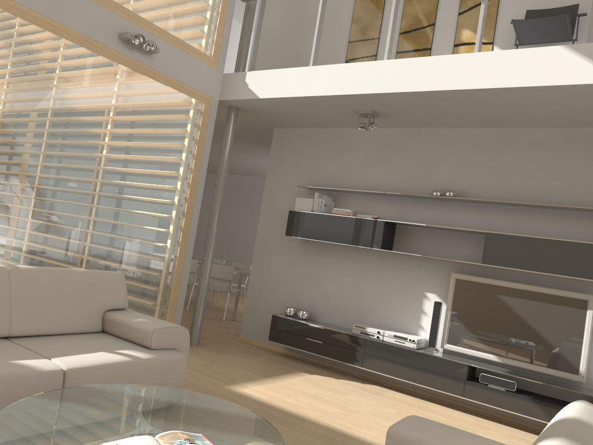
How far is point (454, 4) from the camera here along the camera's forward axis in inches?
214

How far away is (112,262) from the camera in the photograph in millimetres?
4715

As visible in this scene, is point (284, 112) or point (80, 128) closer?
point (80, 128)

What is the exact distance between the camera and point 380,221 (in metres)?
5.24

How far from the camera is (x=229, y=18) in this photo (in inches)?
222

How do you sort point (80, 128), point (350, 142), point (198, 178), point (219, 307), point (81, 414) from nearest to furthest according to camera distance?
point (81, 414) → point (80, 128) → point (198, 178) → point (350, 142) → point (219, 307)

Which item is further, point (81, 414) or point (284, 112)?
point (284, 112)

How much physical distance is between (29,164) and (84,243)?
81 centimetres

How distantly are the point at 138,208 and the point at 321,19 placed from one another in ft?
8.45

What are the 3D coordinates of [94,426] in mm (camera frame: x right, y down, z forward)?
(-834, 843, 2121)

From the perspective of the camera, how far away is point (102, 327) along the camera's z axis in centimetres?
363

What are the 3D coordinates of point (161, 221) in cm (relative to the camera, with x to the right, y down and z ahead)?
(-135, -1, 515)

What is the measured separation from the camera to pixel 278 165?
21.1ft

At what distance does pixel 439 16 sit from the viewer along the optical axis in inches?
217

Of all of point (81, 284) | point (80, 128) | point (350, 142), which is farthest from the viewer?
point (350, 142)

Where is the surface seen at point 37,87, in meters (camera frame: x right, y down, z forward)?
(-2.02, -1.05, 3.99)

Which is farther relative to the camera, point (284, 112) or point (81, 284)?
point (284, 112)

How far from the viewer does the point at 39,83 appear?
4006 mm

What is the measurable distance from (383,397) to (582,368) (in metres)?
1.70

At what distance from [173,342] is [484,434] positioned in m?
2.57

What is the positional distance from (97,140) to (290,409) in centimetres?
278

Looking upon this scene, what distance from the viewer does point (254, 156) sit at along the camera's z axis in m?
8.90

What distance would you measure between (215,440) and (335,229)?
3530mm
